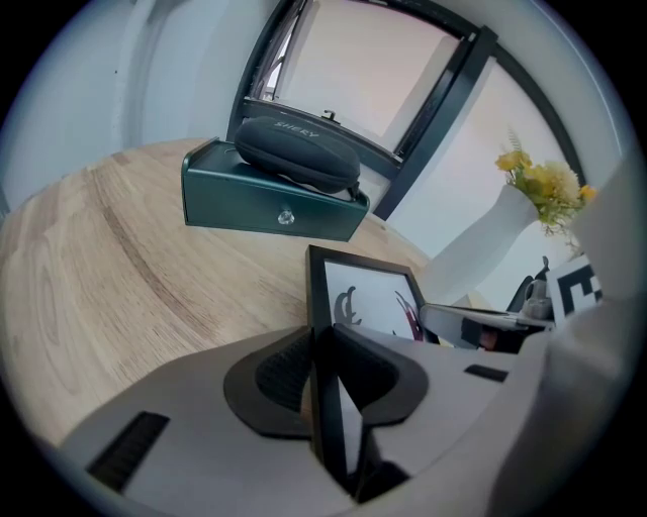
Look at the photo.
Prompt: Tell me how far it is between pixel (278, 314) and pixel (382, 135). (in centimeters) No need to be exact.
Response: About 90 centimeters.

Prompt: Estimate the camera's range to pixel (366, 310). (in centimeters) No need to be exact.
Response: Close to 13 centimeters.

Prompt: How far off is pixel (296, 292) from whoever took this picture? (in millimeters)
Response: Around 152 millimeters.

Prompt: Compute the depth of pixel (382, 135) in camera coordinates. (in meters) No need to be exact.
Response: Approximately 0.62 meters.

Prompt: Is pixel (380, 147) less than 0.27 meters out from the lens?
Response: No

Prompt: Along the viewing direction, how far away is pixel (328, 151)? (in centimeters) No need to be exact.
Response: Estimated at 14 centimeters.

